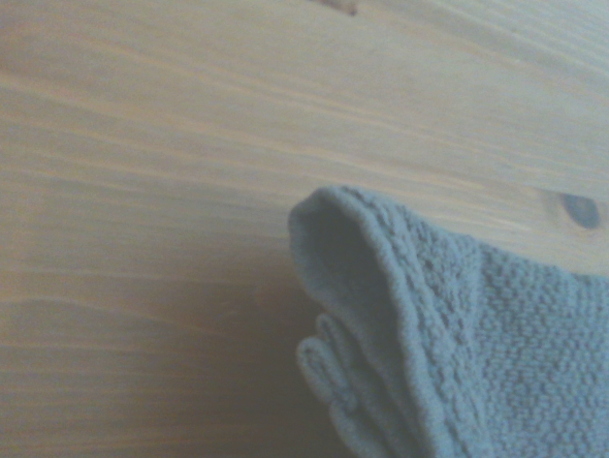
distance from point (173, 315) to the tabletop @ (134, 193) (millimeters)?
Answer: About 33 mm.
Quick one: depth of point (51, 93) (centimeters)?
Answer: The camera is 15.7 cm from point (51, 93).
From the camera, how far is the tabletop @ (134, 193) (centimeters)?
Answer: Maybe 16.3 cm.
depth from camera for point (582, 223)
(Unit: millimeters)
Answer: It's roughly 265 mm from the lens.
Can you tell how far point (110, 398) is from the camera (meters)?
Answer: About 0.150 m.
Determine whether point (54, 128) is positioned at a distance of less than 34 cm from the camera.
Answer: yes
